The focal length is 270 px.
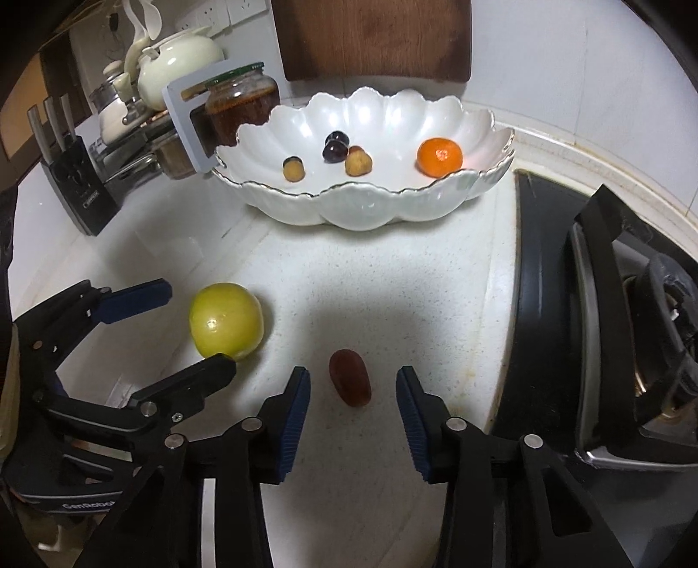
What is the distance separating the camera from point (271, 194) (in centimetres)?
14.5

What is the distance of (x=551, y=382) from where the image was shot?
0.396 feet

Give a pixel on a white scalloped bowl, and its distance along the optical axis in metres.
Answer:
[361,209], 0.151 metres

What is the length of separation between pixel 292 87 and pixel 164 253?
1.098 ft

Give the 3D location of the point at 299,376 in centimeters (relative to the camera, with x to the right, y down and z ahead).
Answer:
(-2.1, 3.1, 10.4)

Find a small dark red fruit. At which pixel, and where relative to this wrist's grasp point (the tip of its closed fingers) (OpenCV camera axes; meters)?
(350,378), offset (-0.002, 0.003, 0.003)

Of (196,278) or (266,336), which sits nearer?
(266,336)

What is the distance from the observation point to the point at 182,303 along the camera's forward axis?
0.640ft

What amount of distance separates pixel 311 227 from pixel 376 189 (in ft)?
0.346

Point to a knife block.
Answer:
(76,187)

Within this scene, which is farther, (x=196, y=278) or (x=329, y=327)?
(x=196, y=278)

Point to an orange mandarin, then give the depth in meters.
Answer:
[439,157], 0.214 meters

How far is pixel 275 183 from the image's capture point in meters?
0.251

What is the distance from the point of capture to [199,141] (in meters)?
0.287

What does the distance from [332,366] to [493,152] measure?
22.5cm

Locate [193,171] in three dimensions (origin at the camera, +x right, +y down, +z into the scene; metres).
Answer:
(-0.271, -0.218, 0.360)

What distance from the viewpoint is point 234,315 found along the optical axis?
0.132m

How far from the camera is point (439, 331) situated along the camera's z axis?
155 millimetres

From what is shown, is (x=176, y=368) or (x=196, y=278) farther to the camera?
(x=196, y=278)

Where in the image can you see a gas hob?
[611, 315]

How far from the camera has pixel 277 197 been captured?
148 millimetres

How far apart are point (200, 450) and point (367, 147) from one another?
33.6 cm
